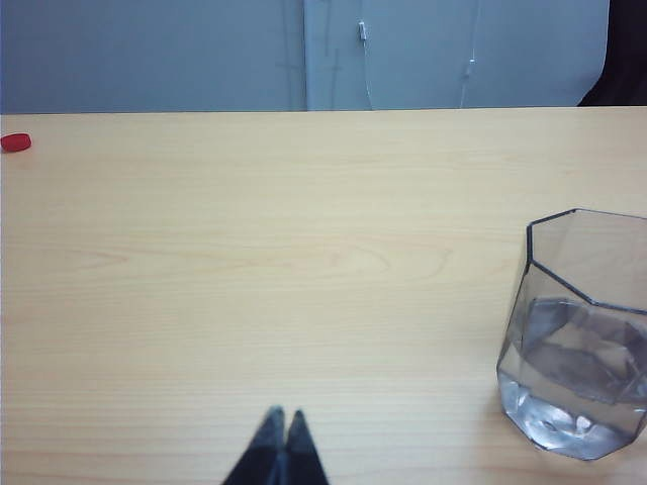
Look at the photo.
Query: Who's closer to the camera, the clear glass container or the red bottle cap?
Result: clear glass container
